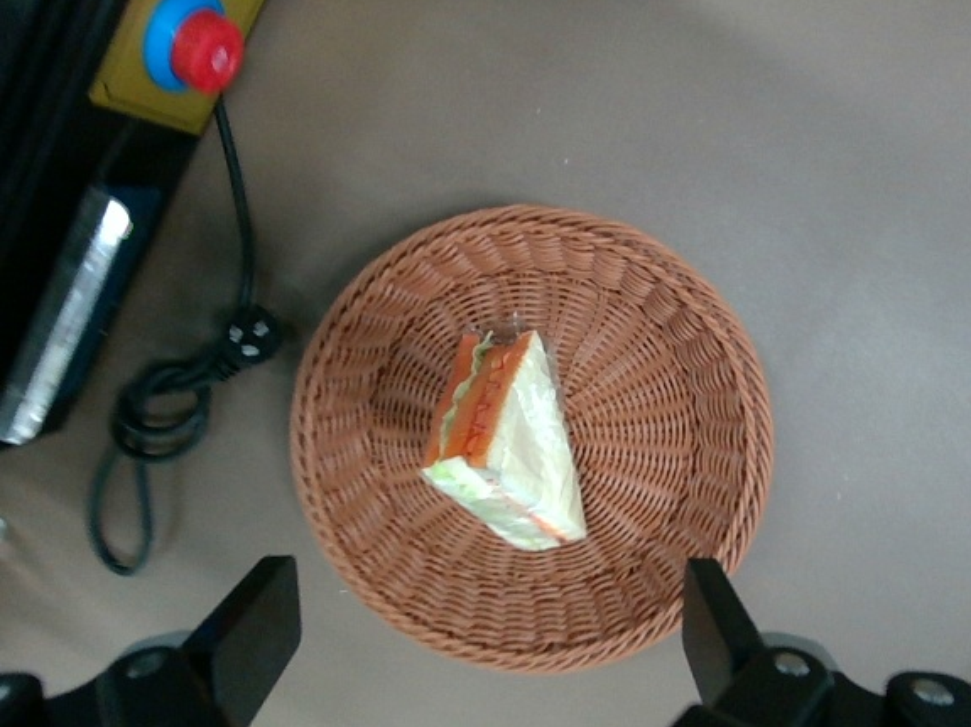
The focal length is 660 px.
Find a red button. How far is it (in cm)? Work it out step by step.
Location: (200, 49)
Opposite edges: (189, 87), (225, 16)
Span in pixels = sqrt((225 - 189)^2 + (87 - 16)^2) = 80 px
Physical span ≈ 4.3 cm
Depth = focal length * physical span / span in pixels = 660 * 4.3 / 80 = 35.5 cm
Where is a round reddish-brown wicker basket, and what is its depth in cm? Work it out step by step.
Location: (676, 317)
Opposite edges: (367, 605), (693, 270)
Span in pixels = sqrt((693 - 367)^2 + (605 - 270)^2) = 467 px
Physical span ≈ 29.0 cm
Depth = focal length * physical span / span in pixels = 660 * 29.0 / 467 = 41.0 cm
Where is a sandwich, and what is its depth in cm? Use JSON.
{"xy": [509, 441], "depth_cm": 33.4}
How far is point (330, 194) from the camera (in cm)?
42.9
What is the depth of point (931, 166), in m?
0.411
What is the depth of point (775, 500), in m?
0.450
